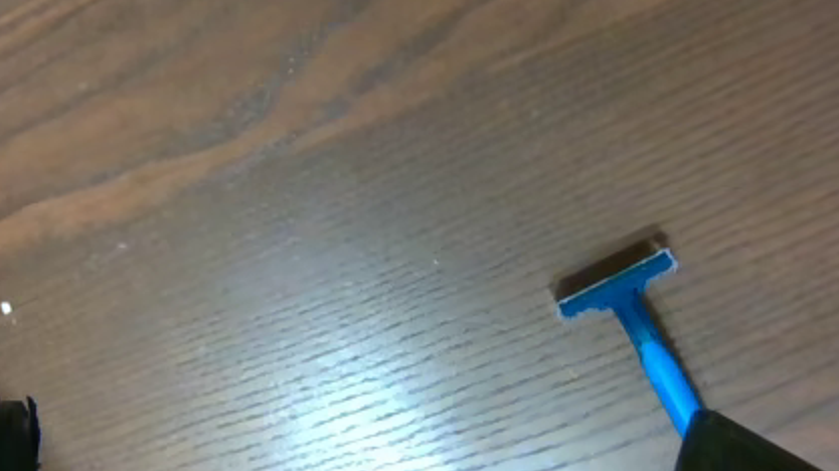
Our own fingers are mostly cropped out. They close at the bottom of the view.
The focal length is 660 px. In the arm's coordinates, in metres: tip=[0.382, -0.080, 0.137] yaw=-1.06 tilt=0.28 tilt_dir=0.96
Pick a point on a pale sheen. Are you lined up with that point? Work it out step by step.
Pale sheen: at (381, 405)
Spot straight below the gripper: (405, 243)
Gap right in the image ≈ -0.008 m
Gap up in the image ≈ -0.065 m
Image right, in the arm's axes = (cos(yaw), sin(yaw)) = (cos(-1.06), sin(-1.06)) = (0.489, -0.872)
Image up, in the arm's axes = (-sin(yaw), cos(yaw)) = (0.872, 0.489)
Move = gap right * image right + gap up * image up = -0.008 * (0.489, -0.872) + (-0.065) * (0.872, 0.489) = (-0.061, -0.025) m
Target = tip + move = (0.382, -0.080) + (-0.061, -0.025) = (0.321, -0.105) m
Distance to move = sqrt((-0.061)^2 + (-0.025)^2) = 0.066 m
Lined up (within 0.02 m)? 0.066 >= 0.02, so no
